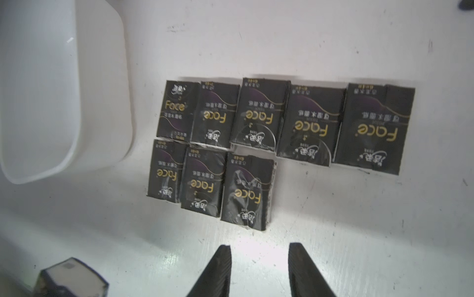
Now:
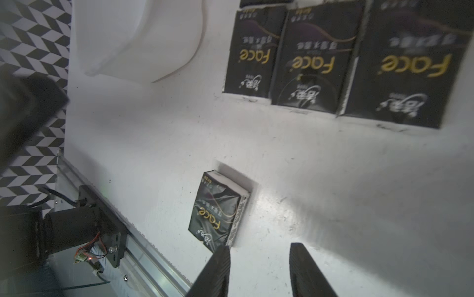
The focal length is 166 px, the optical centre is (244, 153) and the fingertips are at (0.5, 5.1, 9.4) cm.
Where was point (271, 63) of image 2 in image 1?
[178, 181]
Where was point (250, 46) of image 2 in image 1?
[163, 167]
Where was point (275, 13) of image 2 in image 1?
[179, 147]
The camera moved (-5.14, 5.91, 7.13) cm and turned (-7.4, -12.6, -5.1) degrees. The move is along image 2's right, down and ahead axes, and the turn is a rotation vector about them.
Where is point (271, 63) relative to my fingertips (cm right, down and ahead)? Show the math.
Same point in image 1: (178, 181)
Lens distortion: small, but non-square pixels can throw off triangulation
Depth by eye ≈ 11.8 cm
Right of the camera ≈ 2.0 cm
Down from the camera ≈ -5.9 cm
From the fingertips = (right, down, depth) - fingertips = (2.0, -5.9, 11.8) - (0.5, 5.1, 9.4) = (1.5, -11.0, 2.4) cm
Between the fingers? no
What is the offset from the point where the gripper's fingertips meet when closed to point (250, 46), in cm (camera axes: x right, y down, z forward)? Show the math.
Same point in image 1: (163, 167)
Lens distortion: small, but non-square pixels can throw off triangulation
Depth by eye ≈ 12.6 cm
Right of the camera ≈ 0.5 cm
Down from the camera ≈ -7.5 cm
From the fingertips = (right, down, depth) - fingertips = (0.5, -7.5, 12.6) - (0.5, 5.1, 9.4) = (0.0, -12.6, 3.2) cm
Between the fingers? no
